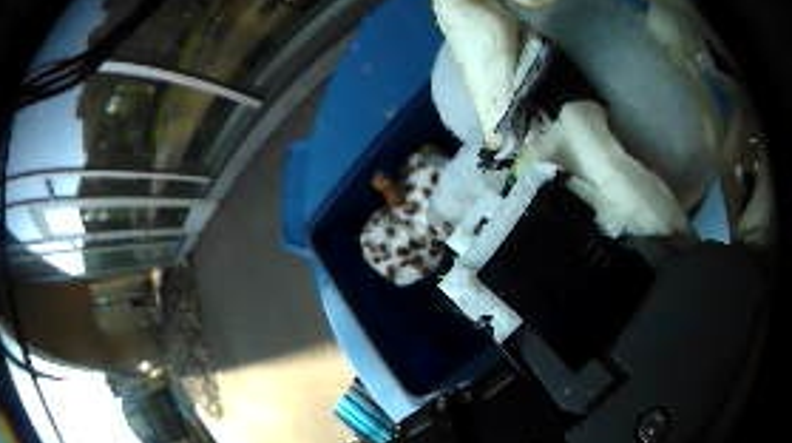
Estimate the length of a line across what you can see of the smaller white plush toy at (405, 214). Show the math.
Physical size: about 12.3 cm
Endpoints: (405, 160), (405, 285)
Apparent size = 285 - 160 = 125 px
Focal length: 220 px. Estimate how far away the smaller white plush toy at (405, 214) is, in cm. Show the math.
Distance from the camera = focal length * physical size / apparent size = 220 * 12.3 / 125 = 21.6 cm
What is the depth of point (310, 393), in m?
1.605
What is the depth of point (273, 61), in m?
1.170
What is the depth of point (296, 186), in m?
0.883
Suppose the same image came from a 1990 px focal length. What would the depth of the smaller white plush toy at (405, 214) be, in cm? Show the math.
Distance from the camera = focal length * physical size / apparent size = 1990 * 12.3 / 125 = 195.8 cm
